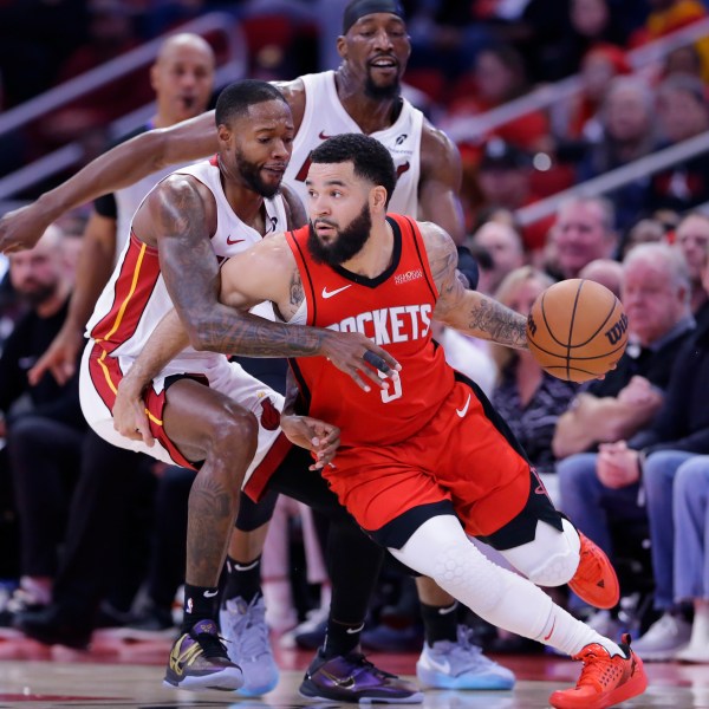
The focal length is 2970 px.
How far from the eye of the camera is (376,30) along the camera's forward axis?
38.3ft

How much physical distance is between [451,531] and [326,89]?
10.2 feet

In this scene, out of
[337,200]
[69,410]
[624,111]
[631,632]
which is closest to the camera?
[337,200]

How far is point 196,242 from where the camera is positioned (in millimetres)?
9484

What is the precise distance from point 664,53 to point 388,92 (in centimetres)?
1083

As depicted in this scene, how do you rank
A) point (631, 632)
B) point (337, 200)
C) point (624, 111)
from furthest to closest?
point (624, 111) > point (631, 632) > point (337, 200)

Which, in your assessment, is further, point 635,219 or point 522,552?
point 635,219

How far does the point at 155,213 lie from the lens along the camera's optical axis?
9.66m

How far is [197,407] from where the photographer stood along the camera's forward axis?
9.52m

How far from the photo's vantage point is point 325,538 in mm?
13547

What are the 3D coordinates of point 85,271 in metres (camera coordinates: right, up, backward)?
(-1.27, 0.39, -14.02)

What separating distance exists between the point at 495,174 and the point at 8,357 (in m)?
4.88

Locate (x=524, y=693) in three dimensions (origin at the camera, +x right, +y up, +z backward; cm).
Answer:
(61, -122, -1066)

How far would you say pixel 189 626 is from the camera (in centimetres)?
948

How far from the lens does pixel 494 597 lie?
904cm

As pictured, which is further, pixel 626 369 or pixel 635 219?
pixel 635 219

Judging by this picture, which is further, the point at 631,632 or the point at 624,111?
the point at 624,111

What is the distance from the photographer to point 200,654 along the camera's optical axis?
30.4 feet

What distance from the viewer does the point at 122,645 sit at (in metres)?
14.8

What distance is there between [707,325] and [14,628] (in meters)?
4.38

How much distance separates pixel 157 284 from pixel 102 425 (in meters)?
0.54

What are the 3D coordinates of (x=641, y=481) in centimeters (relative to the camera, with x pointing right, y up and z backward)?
(128, -57, -1324)

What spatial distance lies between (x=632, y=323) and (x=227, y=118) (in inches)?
169
